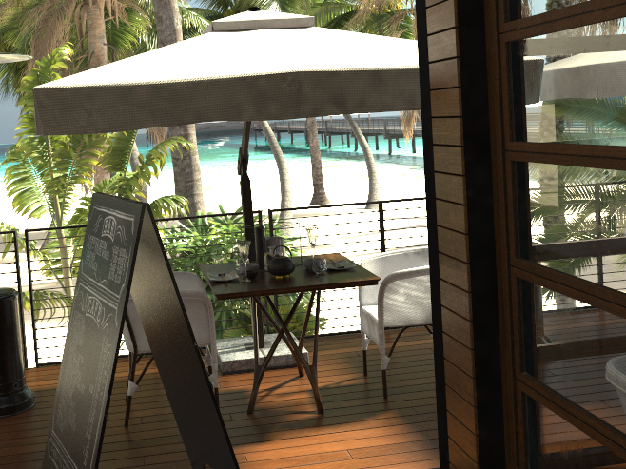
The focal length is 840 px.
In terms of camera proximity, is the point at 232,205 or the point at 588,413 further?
the point at 232,205

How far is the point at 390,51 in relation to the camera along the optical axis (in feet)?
13.7

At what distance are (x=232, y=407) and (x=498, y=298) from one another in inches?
81.6

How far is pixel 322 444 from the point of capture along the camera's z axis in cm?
440

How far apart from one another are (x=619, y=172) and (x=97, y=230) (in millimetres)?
2062

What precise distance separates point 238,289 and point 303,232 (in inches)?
878

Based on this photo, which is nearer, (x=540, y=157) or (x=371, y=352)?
(x=540, y=157)

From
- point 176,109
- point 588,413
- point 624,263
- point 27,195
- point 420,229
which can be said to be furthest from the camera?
point 420,229

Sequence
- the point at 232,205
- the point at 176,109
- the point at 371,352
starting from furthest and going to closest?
the point at 232,205 → the point at 371,352 → the point at 176,109

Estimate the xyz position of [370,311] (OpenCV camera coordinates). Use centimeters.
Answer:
(35, 47, 523)

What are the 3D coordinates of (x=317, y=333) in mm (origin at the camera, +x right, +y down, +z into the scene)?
(22, 583, 5072)

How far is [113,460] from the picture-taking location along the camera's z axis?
4294mm

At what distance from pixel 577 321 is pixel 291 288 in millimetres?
1951

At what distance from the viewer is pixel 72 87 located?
11.8 feet

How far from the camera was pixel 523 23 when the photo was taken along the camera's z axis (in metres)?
3.05

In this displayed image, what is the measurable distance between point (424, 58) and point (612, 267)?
4.48 ft

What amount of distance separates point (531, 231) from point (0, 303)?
322 centimetres

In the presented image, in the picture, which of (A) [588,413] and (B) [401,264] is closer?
(A) [588,413]

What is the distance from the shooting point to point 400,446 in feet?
14.2

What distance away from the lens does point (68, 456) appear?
338 cm

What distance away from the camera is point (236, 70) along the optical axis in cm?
382

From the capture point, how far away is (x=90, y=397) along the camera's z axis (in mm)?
3229

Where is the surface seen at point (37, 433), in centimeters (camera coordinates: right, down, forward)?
(-154, 111, 471)
